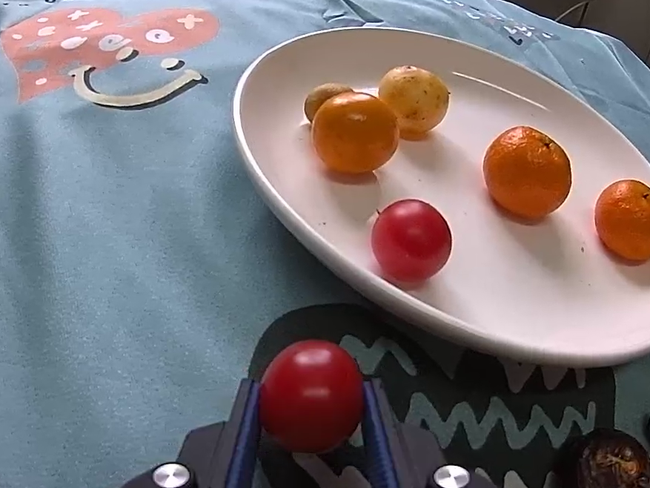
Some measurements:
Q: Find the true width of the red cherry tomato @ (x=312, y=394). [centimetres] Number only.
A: 2.7
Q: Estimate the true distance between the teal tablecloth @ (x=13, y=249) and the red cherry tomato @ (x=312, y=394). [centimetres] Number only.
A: 12.8
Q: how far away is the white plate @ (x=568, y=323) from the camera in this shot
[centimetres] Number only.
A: 17.1
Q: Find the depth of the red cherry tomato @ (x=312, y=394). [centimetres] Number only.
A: 11.0
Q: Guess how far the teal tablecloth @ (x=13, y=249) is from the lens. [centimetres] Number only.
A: 15.0
